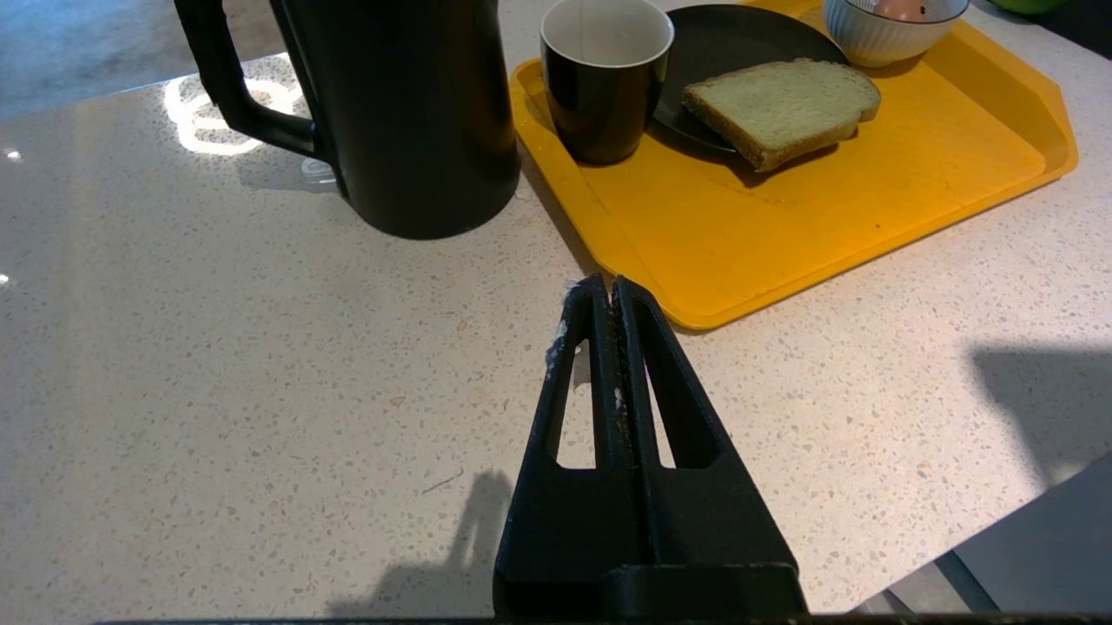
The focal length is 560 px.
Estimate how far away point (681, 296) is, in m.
0.386
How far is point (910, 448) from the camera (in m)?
0.334
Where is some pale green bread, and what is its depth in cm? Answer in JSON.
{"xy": [781, 106], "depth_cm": 44.4}
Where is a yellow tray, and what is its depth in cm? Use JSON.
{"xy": [869, 218], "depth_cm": 42.7}
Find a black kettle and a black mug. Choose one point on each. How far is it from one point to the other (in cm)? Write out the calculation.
Black kettle: at (408, 112), depth ≈ 32.5 cm
Black mug: at (605, 77), depth ≈ 37.2 cm
Offset across the image ≈ 12.5 cm
Depth offset = 37.2 - 32.5 = 4.7 cm
Straight-line distance = √(offset across the image² + depth offset²) = √(12.5² + 4.7²) = 13.4 cm
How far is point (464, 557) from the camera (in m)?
0.297
